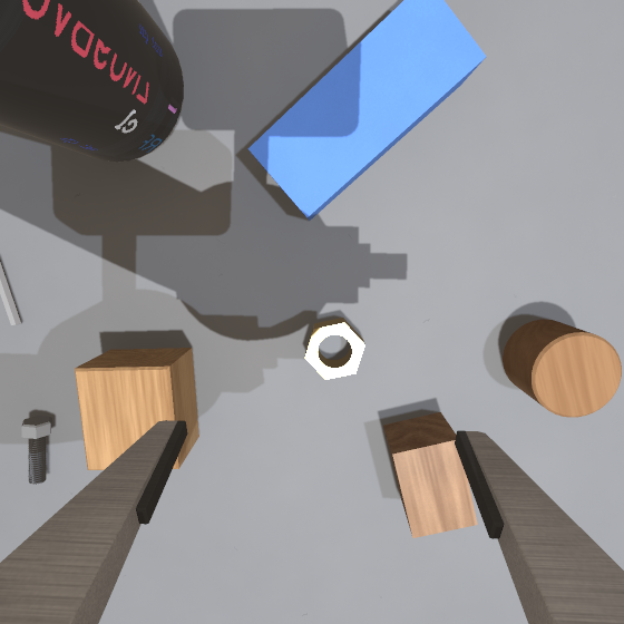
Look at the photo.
**Question:** For the log: distance between the cylinder at (563,367) and the can at (88,76)? In inches, please.
**Answer:** 8.1 inches or so.

**Question:** Find the depth of the surface at (328,38). In inches, please.
**Answer:** 7.5 inches, roughly.

**Question:** The nut at (339,364) is how far from the camera? In inches, please.
**Answer:** 8.1 inches or so.

**Question:** Is the camera closer to the bolt at (37,446) than to the can at (88,76)? (Y/N)
**Answer:** N

**Question:** Relative to the block at (430,475), how far back does the surface at (557,499) sit? In inches, please.
**Answer:** Just about 1.3 inches.

